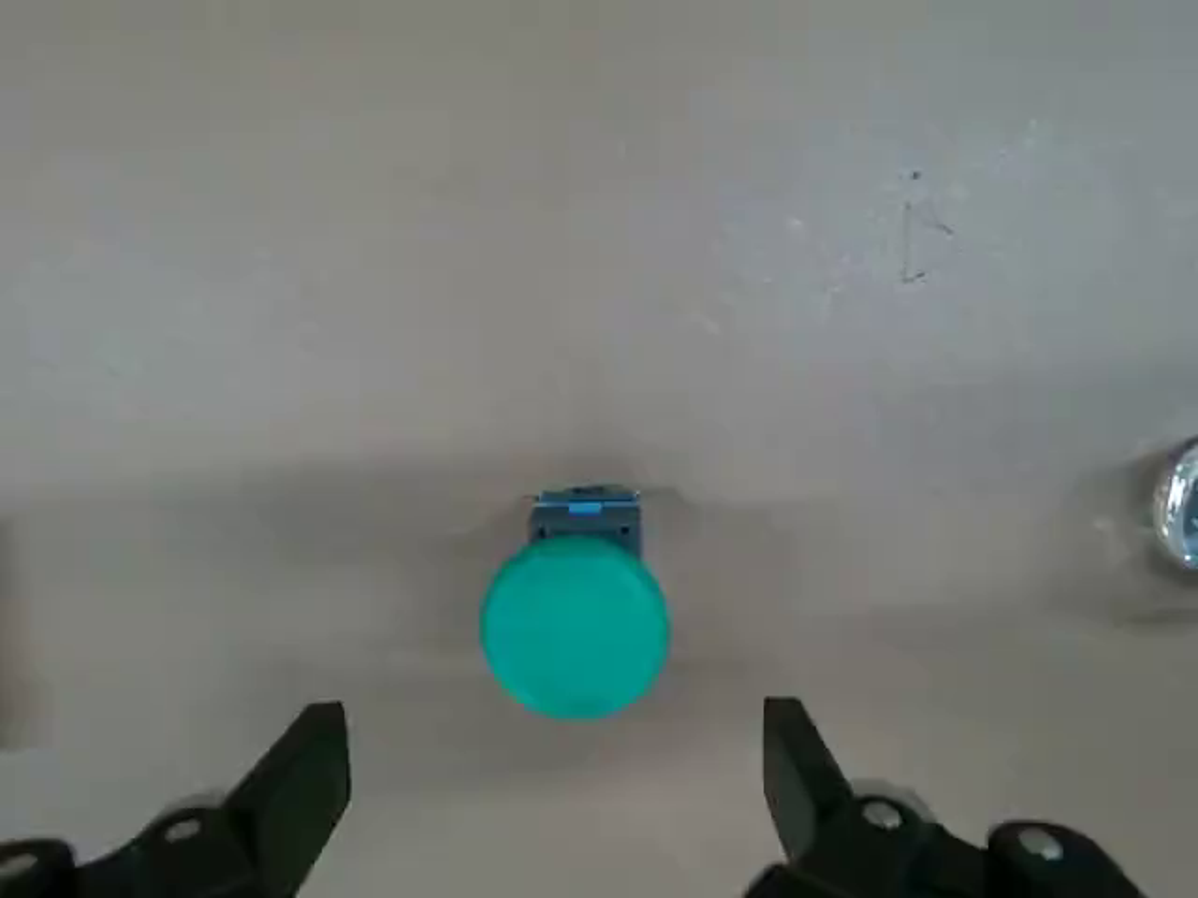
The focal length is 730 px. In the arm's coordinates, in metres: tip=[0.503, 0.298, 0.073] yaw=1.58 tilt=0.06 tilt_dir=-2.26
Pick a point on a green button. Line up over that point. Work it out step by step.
Green button: pixel (575, 622)
Going straight down, the gripper lands at: (561, 705)
Gap right in the image ~ 0.004 m
Gap up in the image ~ 0.020 m
Image right, in the arm's axes = (cos(yaw), sin(yaw)) = (cos(1.58), sin(1.58)) = (-0.009, 1.000)
Image up, in the arm's axes = (-sin(yaw), cos(yaw)) = (-1.000, -0.009)
Move = gap right * image right + gap up * image up = 0.004 * (-0.009, 1.000) + 0.020 * (-1.000, -0.009) = (-0.020, 0.004) m
Goal = tip + move = (0.503, 0.298) + (-0.020, 0.004) = (0.483, 0.302) m
Length of the move = sqrt((-0.020)**2 + 0.004**2) = 0.02040 m
Already lined up (within 0.02 m)? 0.02040 >= 0.02, so no
